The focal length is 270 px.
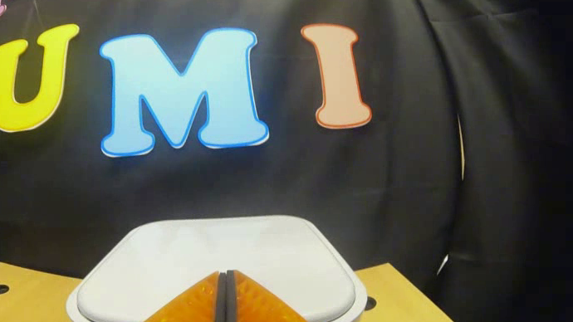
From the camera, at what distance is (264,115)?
0.578 m

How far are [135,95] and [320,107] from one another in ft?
1.392

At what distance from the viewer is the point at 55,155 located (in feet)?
1.407

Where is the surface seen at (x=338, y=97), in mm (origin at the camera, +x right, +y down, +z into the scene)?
(133, -175, 633)

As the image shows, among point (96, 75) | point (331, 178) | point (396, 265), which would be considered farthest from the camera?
point (396, 265)

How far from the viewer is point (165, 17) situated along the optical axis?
0.491 m

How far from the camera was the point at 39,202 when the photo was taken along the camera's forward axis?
0.413m

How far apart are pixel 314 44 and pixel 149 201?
0.580 meters

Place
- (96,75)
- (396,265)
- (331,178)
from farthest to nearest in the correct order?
(396,265) > (331,178) > (96,75)

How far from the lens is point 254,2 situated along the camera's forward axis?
0.554m

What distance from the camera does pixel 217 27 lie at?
0.531 m

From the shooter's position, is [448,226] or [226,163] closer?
[226,163]

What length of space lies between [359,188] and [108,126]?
626 millimetres

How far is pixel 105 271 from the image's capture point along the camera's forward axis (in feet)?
0.507

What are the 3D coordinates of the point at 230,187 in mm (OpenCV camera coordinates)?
(-121, 65, 567)

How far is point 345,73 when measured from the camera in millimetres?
637

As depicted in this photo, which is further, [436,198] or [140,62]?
[436,198]

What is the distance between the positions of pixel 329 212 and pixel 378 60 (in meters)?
0.484

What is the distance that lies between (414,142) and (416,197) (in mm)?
180

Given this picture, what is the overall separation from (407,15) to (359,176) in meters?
0.628

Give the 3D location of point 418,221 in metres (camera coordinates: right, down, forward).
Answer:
(0.423, 0.206, 0.736)

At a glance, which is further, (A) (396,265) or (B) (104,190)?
(A) (396,265)

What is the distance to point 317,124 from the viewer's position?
0.621 m
